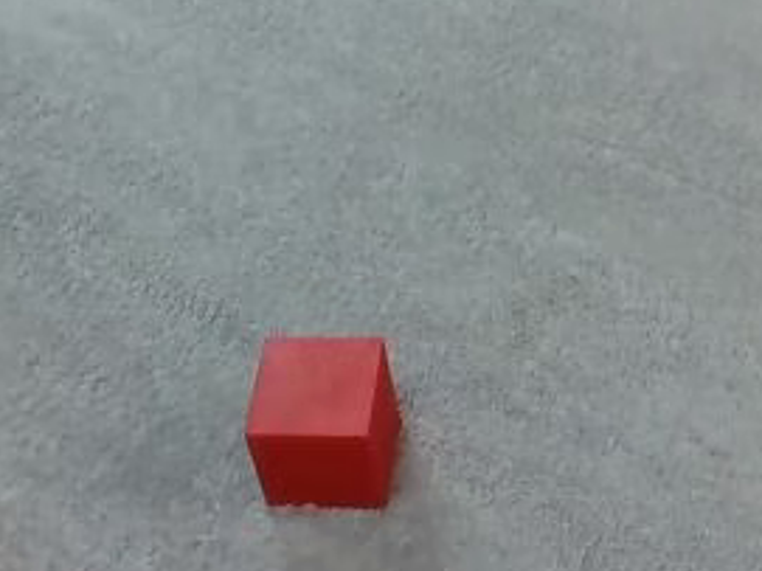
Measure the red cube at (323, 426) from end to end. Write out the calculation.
Actual span ~ 5.2 cm
Edge pixels: (323, 338), (323, 504)
Apparent span = 504 - 338 = 166 px
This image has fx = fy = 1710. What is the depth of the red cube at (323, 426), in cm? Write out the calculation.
Distance = focal length * actual span / apparent span = 1710 * 5.2 / 166 = 53.6 cm
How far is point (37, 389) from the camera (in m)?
0.584
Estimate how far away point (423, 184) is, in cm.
63.4
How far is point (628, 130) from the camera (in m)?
0.643
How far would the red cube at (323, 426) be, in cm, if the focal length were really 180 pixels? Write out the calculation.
Distance = focal length * actual span / apparent span = 180 * 5.2 / 166 = 5.6 cm
